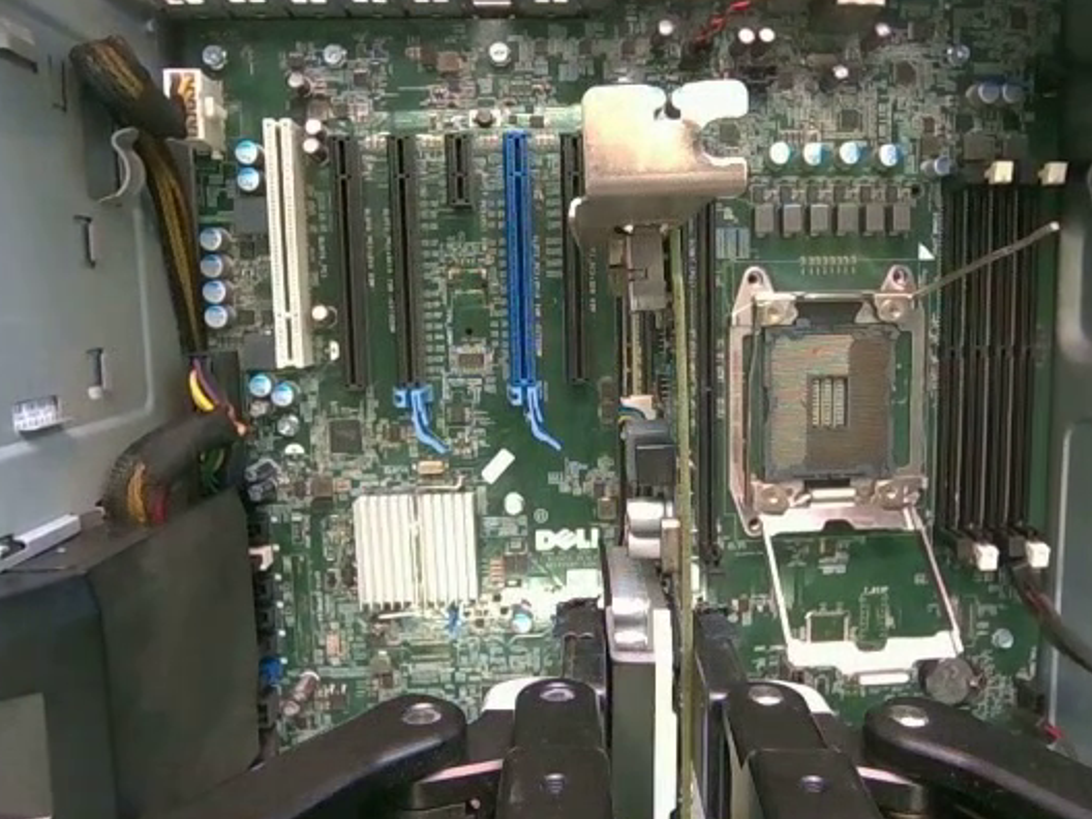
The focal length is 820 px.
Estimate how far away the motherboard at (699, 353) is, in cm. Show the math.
Actual size: about 30.6 cm
Edge pixels: (242, 369), (1050, 341)
Apparent size = sqrt((1050 - 242)^2 + (369 - 341)^2) = 808 px
Distance = focal length * actual size / apparent size = 820 * 30.6 / 808 = 31.1 cm
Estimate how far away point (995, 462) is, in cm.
31.6
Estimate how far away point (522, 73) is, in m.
0.29
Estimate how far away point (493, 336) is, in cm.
30.1
